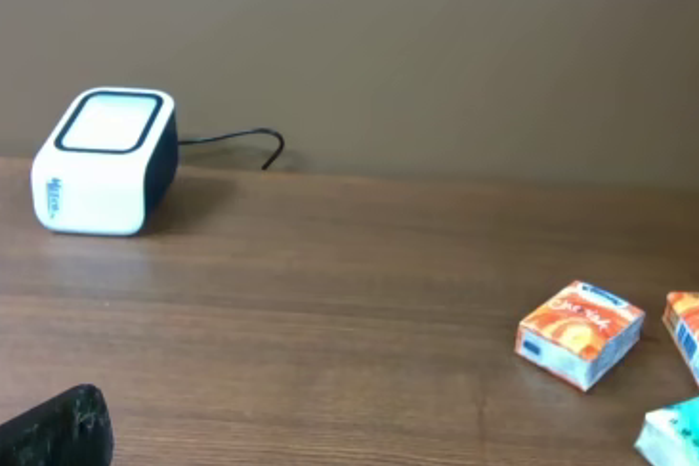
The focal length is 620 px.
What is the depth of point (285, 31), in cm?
58.6
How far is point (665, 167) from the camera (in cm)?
64.2
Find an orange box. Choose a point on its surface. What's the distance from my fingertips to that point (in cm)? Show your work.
Where the fingertips would meet: pixel (407, 417), depth ≈ 9.5 cm
Orange box: pixel (577, 333), depth ≈ 37.5 cm
Ahead = object depth - fingertip depth = 37.5 - 9.5 = 28.0 cm
Right of the fingertips ≈ 10.3 cm
Down from the fingertips ≈ 5.2 cm
Distance = sqrt(ahead^2 + right^2 + down^2) = sqrt(28.0^2 + 10.3^2 + 5.2^2) = 30.3 cm
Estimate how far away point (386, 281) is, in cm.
46.5
